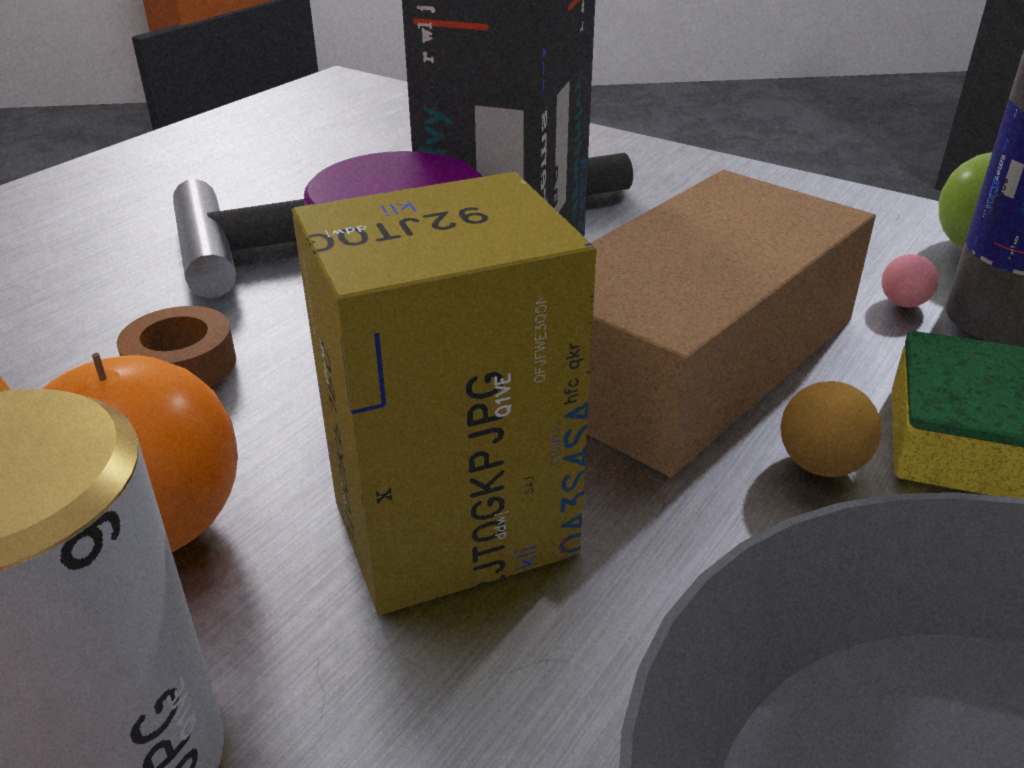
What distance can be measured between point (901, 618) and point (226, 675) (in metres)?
0.230

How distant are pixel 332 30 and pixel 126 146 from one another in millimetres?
2402

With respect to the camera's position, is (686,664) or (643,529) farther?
(643,529)

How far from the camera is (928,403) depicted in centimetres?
38.0

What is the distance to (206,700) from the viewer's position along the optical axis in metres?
0.270

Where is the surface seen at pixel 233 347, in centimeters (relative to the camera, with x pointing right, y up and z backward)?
(-13.8, 1.8, -46.3)

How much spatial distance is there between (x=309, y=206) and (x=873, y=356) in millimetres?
301

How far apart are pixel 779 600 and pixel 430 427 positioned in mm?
127

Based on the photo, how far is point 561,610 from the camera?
0.335 metres

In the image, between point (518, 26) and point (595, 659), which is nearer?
point (595, 659)

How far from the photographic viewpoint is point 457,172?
42.1cm

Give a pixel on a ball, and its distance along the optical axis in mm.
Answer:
(910, 280), 490 mm

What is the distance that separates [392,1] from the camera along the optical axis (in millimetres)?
2880

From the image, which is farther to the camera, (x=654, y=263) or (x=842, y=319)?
(x=842, y=319)

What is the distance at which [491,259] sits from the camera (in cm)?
27.5

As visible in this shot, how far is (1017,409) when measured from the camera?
14.83 inches

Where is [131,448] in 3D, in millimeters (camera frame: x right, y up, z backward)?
(-91, -15, -223)

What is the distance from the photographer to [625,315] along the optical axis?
1.256 feet
